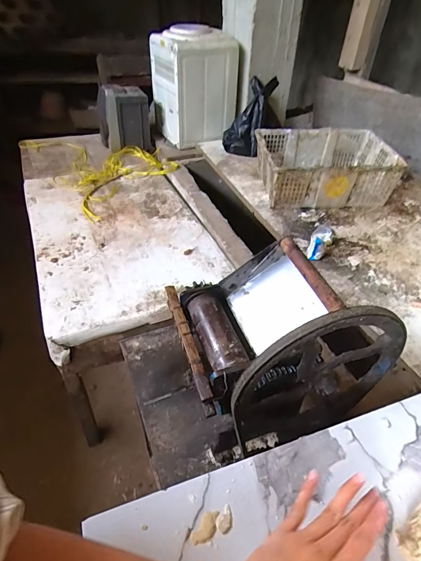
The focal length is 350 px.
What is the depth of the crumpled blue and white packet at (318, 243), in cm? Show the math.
Endpoints: (324, 225), (314, 260)
Real span ≈ 11.2 cm
Apparent span = √((324 − 314)² + (260 − 225)²) = 36 px
Depth = focal length × real span / apparent span = 350 × 11.2 / 36 = 108.9 cm
